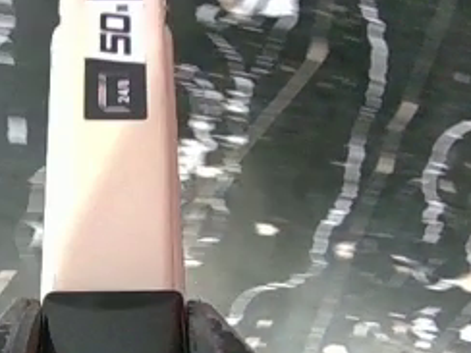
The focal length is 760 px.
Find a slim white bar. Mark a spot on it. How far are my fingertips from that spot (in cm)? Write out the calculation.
Where the fingertips would meet: at (118, 326), depth ≈ 14.9 cm
Slim white bar: at (112, 162), depth ≈ 15.0 cm
Ahead = object depth − fingertip depth = 15.0 − 14.9 = 0.1 cm
Right of the fingertips ≈ -0.1 cm
Down from the fingertips ≈ -3.2 cm
Total distance = √(ahead² + right² + down²) = √(0.1² + (-0.1)² + (-3.2)²) = 3.2 cm
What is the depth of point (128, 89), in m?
0.159
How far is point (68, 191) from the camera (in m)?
0.147
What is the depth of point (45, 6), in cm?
27.8
